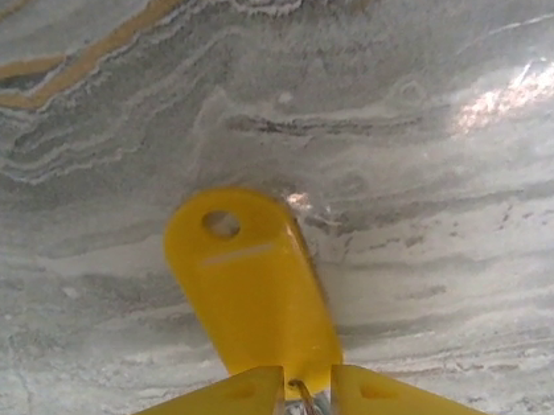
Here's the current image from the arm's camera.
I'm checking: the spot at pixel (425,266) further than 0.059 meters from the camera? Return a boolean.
true

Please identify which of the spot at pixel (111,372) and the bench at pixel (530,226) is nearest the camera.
Should be the bench at pixel (530,226).

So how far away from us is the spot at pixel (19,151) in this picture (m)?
The camera is 0.078 meters from the spot at pixel (19,151).

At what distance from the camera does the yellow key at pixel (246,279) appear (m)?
Roughly 0.087 meters.

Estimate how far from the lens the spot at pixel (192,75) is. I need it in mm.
I'd say 70 millimeters.

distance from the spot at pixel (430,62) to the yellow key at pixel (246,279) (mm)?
Best guess: 45 millimeters.

